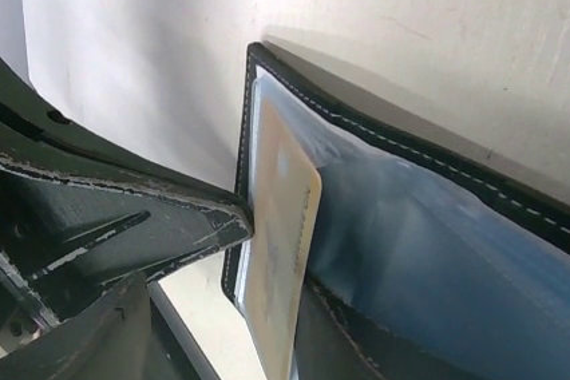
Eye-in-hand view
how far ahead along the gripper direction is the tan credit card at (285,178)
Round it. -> 2cm.
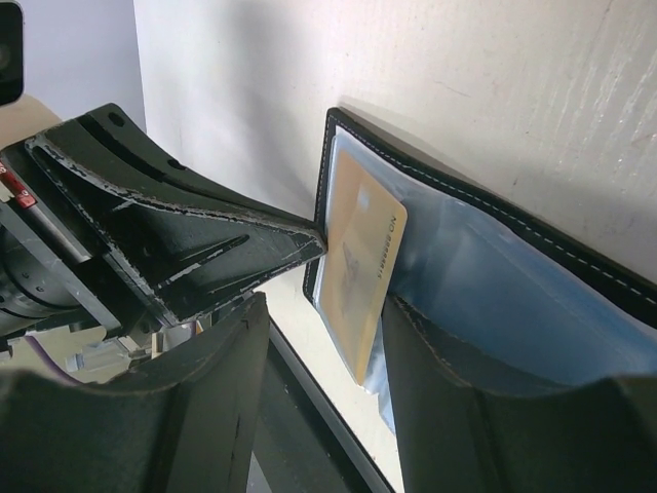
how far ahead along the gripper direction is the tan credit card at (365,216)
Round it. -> 2cm.
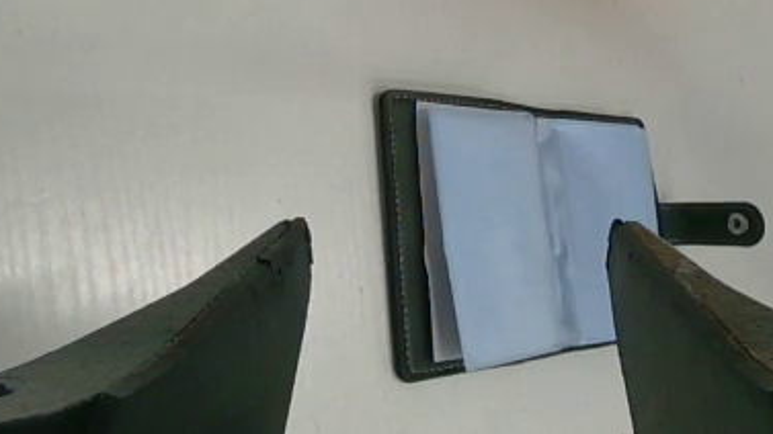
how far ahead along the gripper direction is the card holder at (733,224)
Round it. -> 13cm.
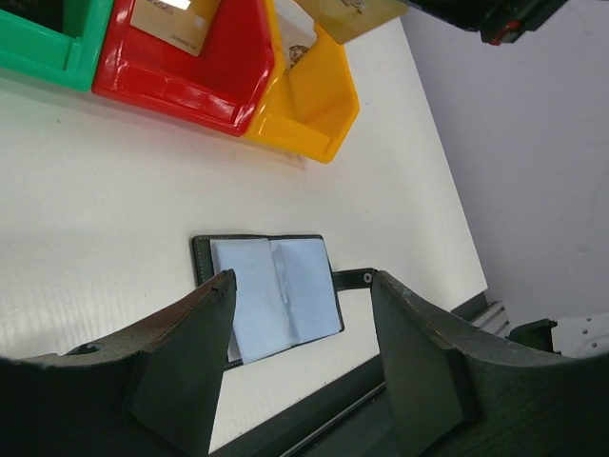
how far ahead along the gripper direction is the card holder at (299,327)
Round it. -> 6cm.
